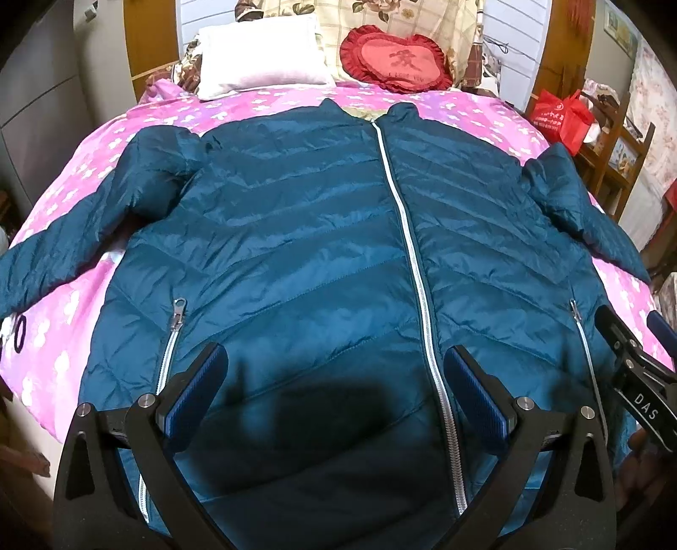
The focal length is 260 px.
Operator: Find a red heart cushion and give the pixel.
Robot: <397, 59>
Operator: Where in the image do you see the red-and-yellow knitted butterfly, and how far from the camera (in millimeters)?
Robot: I'd need a view that shows the red-and-yellow knitted butterfly, and this one doesn't.
Operator: Give a pixel on a teal quilted puffer jacket, and its distance along the optical axis in millimeters.
Robot: <295, 236>, 204 mm
